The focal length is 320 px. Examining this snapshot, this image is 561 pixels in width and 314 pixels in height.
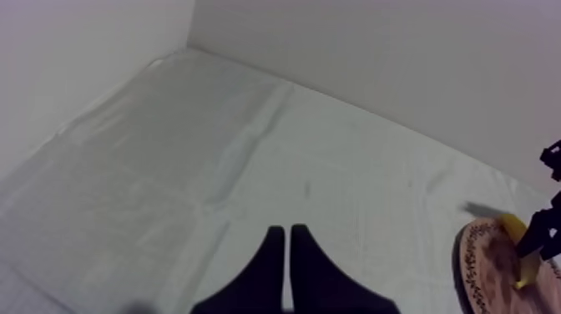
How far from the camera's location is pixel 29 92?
309 millimetres

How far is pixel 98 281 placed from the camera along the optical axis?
249 millimetres

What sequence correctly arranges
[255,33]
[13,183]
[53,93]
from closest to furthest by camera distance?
1. [13,183]
2. [53,93]
3. [255,33]

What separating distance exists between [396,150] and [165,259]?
1.342ft

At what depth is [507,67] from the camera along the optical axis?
0.490m

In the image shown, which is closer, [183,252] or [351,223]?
[183,252]

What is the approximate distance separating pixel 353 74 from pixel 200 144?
32.6 cm

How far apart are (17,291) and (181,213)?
0.658 feet

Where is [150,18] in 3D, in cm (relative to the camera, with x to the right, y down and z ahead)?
(-22.7, -24.7, 49.5)

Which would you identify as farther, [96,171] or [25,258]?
[96,171]

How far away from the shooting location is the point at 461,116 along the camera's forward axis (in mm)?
567

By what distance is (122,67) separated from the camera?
0.482 m

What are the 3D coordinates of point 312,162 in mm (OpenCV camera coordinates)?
(45, 4, 454)

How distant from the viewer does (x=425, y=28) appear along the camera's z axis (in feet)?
1.668

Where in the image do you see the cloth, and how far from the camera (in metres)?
[250,150], 0.440 metres

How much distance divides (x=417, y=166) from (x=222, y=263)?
37.1 cm

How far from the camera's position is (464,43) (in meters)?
0.499

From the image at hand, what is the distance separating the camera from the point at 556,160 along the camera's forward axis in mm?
338
